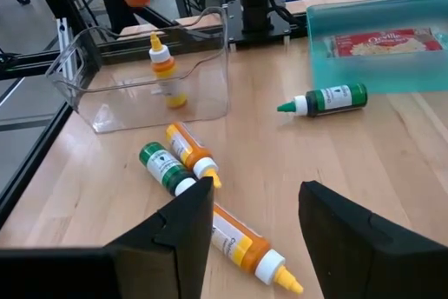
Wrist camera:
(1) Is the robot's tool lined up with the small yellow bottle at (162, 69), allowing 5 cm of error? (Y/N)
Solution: N
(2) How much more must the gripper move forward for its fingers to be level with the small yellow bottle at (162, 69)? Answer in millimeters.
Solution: 357 mm
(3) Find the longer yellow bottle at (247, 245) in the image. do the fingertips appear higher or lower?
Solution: Higher
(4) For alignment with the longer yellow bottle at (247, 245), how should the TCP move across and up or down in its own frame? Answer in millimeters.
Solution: 2 mm right; 120 mm down
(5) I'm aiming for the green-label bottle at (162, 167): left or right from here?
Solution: Left
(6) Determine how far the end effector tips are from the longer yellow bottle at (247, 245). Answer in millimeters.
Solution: 160 mm
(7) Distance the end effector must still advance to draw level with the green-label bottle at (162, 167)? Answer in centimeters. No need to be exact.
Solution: 21 cm
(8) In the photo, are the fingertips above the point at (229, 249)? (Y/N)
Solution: Y
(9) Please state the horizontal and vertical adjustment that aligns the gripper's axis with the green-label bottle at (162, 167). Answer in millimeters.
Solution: 95 mm left; 92 mm down
